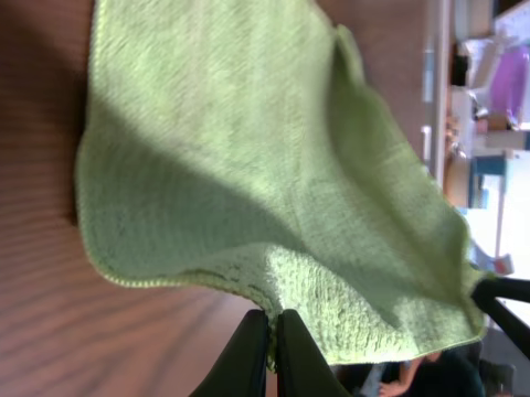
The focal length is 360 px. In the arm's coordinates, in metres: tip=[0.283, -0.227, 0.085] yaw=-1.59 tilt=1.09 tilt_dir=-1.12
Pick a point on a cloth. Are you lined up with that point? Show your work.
Cloth: pixel (260, 196)
Going straight down, the gripper lands at: (61, 276)
Error right in the picture ≈ 0.117 m
Error up in the picture ≈ 0.029 m
Picture right, in the arm's axes = (cos(yaw), sin(yaw)) = (cos(-1.59), sin(-1.59)) = (-0.019, -1.000)
Picture up, in the arm's axes = (-sin(yaw), cos(yaw)) = (1.000, -0.019)
Move = error right × picture right + error up × picture up = 0.117 × (-0.019, -1.000) + 0.029 × (1.000, -0.019) = (0.027, -0.118) m
Goal = tip + move = (0.283, -0.227) + (0.027, -0.118) = (0.310, -0.345) m
Length of the move = √(0.027² + (-0.118)²) = 0.121 m
Lined up (within 0.02 m)? 0.121 ≥ 0.02, so no
